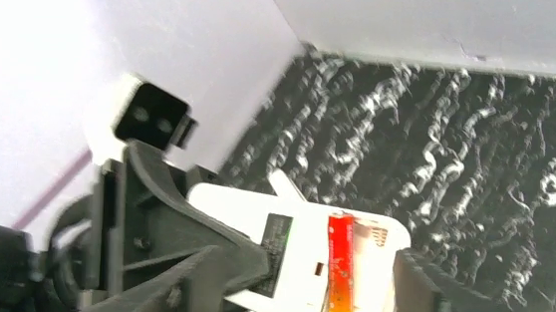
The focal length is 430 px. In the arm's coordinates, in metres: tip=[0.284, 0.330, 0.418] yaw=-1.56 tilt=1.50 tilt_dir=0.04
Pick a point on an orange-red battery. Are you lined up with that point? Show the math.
Orange-red battery: pixel (342, 221)
Where the gripper would land if lowered vertically: (338, 286)
Gap right in the picture ~ 0.006 m
Gap up in the picture ~ 0.023 m
Picture right, in the arm's axes = (cos(yaw), sin(yaw)) = (cos(-1.56), sin(-1.56)) = (0.011, -1.000)
Picture up, in the arm's axes = (-sin(yaw), cos(yaw)) = (1.000, 0.011)
Move = gap right * picture right + gap up * picture up = 0.006 * (0.011, -1.000) + 0.023 * (1.000, 0.011) = (0.023, -0.006) m
New position = tip + move = (0.284, 0.330) + (0.023, -0.006) = (0.307, 0.324) m
Length of the move = sqrt(0.023**2 + (-0.006)**2) = 0.024 m
Lined up (within 0.02 m)? 0.024 >= 0.02, so no
